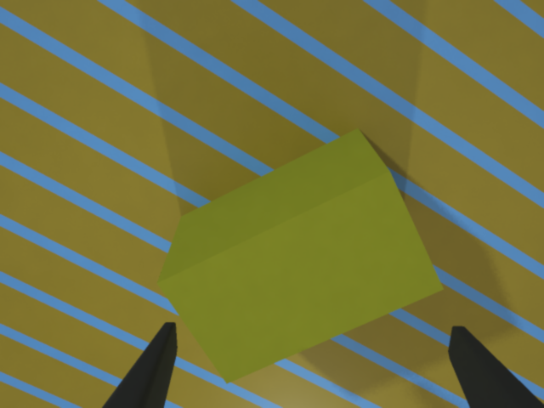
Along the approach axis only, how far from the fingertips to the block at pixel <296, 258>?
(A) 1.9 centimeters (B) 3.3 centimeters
(B)

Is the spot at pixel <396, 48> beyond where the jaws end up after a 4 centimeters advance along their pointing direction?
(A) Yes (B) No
(A)

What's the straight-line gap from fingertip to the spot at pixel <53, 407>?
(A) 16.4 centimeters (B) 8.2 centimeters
(A)

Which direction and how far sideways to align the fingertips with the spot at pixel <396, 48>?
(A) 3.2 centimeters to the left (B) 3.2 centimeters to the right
(B)

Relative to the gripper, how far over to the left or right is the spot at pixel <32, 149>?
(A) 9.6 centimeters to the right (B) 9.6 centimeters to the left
(B)

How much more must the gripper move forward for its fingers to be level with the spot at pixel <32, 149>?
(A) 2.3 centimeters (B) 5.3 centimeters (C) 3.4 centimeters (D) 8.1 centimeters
(D)

